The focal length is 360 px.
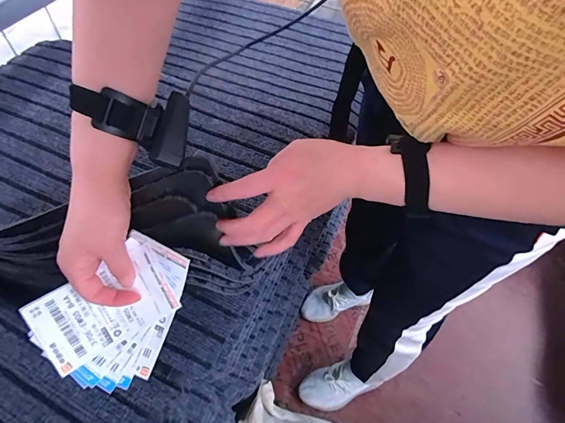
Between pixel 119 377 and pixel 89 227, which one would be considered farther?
pixel 119 377

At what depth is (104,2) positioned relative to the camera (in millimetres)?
274

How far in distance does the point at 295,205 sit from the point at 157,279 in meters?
0.159

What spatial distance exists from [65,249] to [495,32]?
1.157 ft

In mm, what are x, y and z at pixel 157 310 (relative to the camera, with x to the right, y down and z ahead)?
(-127, 100, 359)

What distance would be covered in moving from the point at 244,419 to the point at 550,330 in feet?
3.691

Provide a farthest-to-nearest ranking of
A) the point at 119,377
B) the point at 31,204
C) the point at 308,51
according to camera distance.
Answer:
the point at 308,51
the point at 31,204
the point at 119,377

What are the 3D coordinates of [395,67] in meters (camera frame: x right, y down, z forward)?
(0.086, -0.110, 0.270)

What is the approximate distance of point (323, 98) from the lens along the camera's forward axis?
74.1cm

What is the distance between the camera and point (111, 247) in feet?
1.057

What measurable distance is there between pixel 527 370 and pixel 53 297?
133.1 centimetres

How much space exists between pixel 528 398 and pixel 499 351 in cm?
14.2

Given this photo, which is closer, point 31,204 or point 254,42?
point 31,204

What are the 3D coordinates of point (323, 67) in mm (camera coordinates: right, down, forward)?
(92, -327, 810)

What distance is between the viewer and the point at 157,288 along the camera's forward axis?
14.19 inches

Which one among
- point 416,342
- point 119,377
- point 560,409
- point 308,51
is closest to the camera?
point 119,377

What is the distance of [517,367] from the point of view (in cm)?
112.9

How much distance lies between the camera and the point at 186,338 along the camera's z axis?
1.477ft

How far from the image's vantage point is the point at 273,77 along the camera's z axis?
0.776 meters

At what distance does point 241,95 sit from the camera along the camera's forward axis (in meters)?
0.733

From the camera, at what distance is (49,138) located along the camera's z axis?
547 millimetres

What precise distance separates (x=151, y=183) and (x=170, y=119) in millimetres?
78
